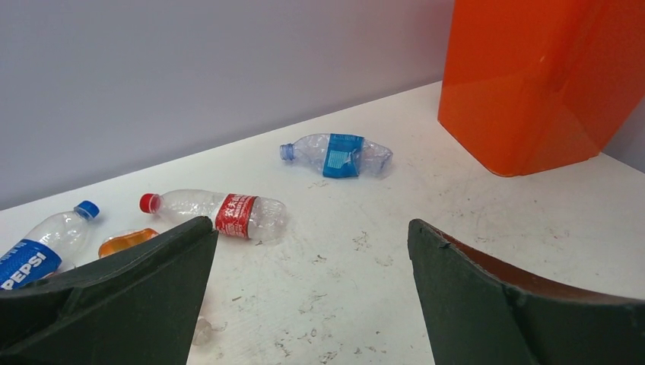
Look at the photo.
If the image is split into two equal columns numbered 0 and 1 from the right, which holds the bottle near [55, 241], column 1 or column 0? Column 1.
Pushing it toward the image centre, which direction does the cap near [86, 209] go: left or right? Right.
